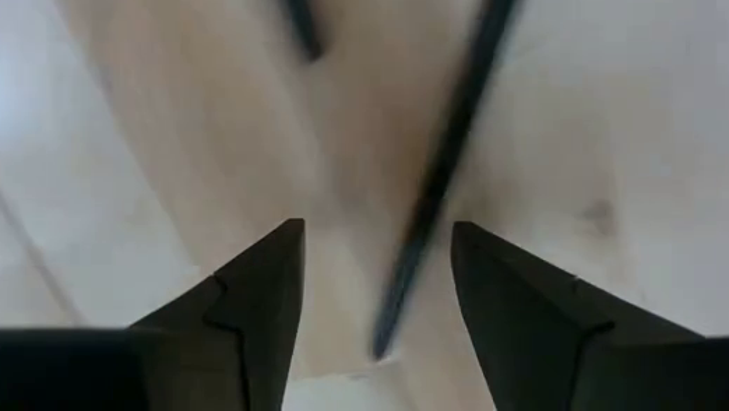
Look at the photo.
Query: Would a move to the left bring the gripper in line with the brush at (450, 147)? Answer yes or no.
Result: no
